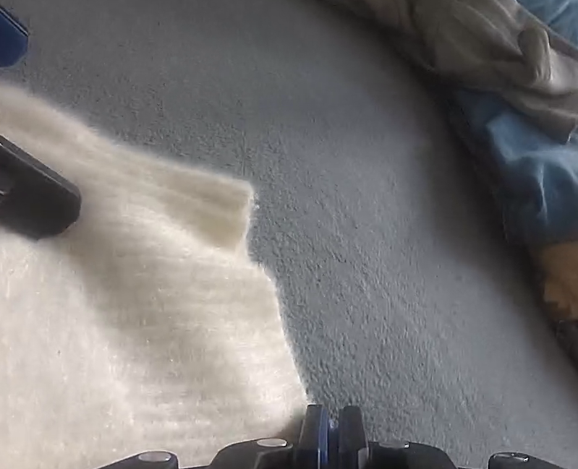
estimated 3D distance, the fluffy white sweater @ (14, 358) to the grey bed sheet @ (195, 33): 222 mm
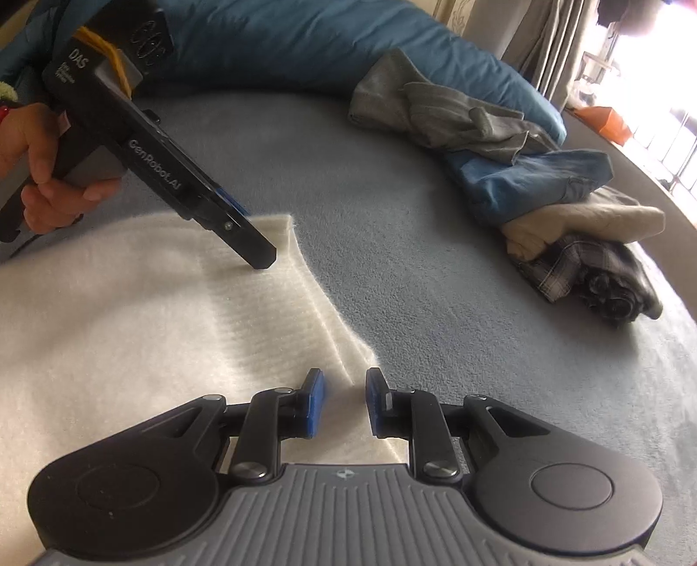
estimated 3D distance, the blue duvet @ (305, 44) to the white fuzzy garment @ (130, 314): 528 mm
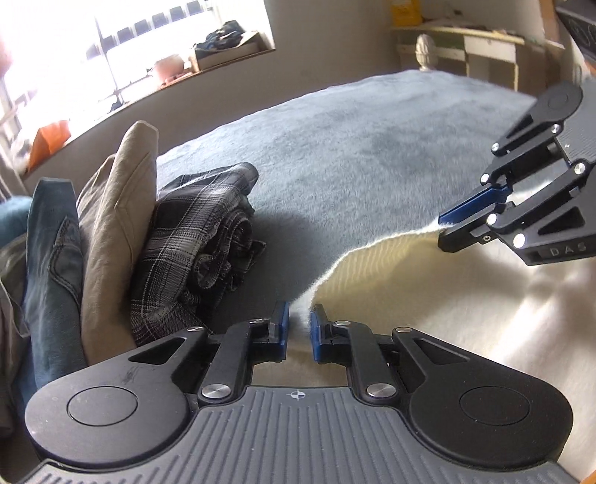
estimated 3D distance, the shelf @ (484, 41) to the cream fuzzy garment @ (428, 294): 1399 mm
